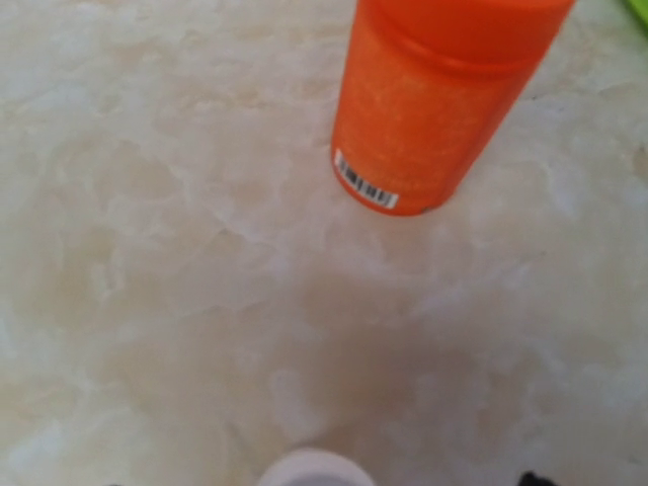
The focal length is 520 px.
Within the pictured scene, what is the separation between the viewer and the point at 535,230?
0.20 m

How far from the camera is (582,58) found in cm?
23.4

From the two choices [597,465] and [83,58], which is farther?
[83,58]

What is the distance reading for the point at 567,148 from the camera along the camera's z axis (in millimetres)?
212

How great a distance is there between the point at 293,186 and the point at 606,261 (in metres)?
0.13

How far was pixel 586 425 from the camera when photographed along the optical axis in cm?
16.9

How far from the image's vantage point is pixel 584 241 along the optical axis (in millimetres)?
196

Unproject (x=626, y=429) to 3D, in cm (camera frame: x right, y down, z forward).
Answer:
(11.4, 7.0, 16.9)

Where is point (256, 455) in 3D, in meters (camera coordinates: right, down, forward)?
(-0.020, 0.068, 0.159)

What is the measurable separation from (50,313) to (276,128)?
11.1cm

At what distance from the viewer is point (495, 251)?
0.19 m

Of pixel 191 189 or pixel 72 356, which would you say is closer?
pixel 72 356

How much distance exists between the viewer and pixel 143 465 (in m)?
0.15

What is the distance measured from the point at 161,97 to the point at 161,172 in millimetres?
36

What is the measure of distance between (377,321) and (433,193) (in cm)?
4.9

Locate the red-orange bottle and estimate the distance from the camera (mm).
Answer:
(446, 101), 126 mm

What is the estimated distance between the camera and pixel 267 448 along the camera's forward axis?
16.0 centimetres

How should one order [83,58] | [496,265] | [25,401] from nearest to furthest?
[25,401]
[496,265]
[83,58]
